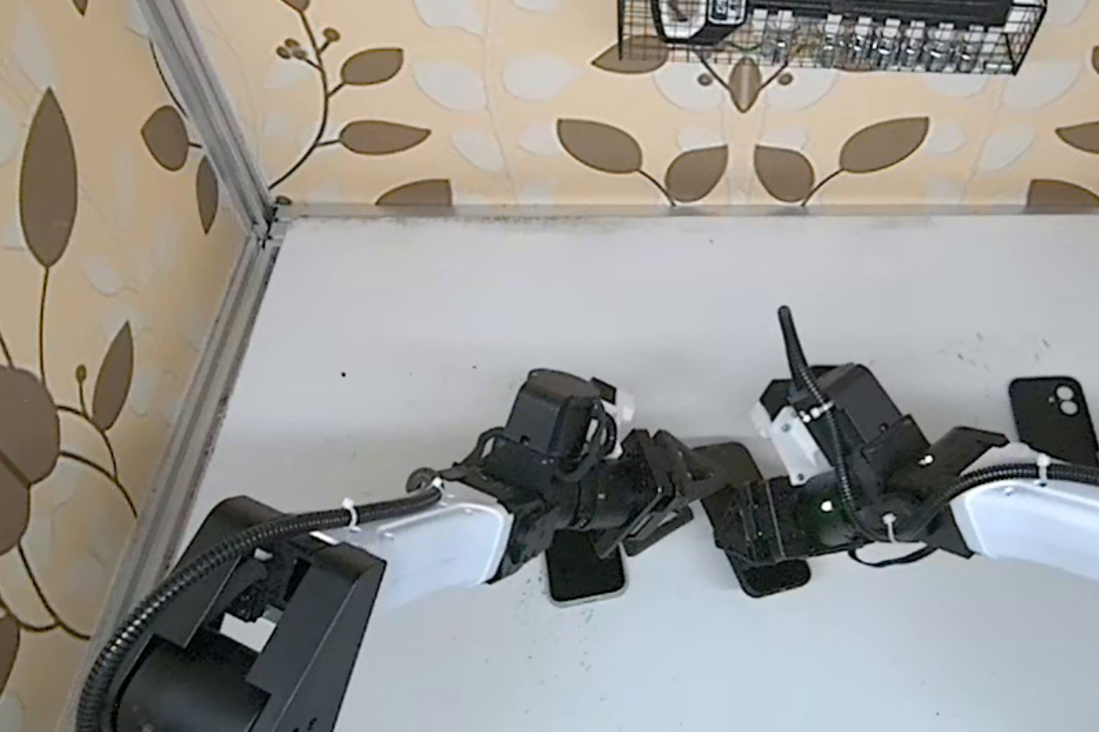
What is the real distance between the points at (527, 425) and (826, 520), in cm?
24.0
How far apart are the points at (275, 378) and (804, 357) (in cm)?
60.7
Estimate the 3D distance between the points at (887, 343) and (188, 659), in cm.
77.8
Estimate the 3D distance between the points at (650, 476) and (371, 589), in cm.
33.7
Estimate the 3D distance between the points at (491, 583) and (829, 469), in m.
0.252
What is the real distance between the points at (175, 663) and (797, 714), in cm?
53.4
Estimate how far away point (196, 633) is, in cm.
48.0
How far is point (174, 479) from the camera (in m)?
1.058
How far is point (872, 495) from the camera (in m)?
0.711
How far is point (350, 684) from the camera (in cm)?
50.9
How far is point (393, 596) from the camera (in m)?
0.564
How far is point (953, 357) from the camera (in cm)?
109.6
